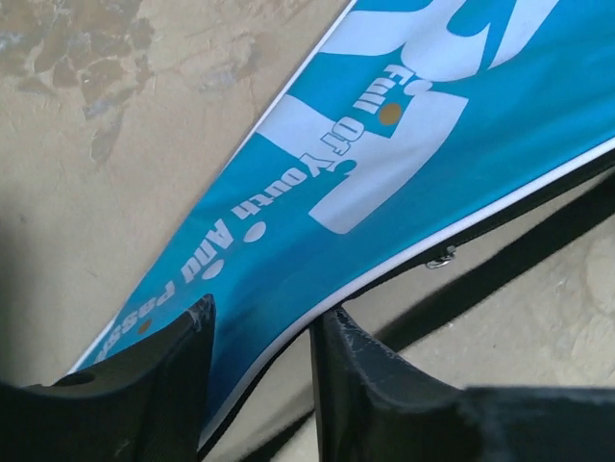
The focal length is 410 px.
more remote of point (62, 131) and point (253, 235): Point (62, 131)
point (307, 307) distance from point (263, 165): 121 millimetres
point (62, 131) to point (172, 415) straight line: 208 millimetres
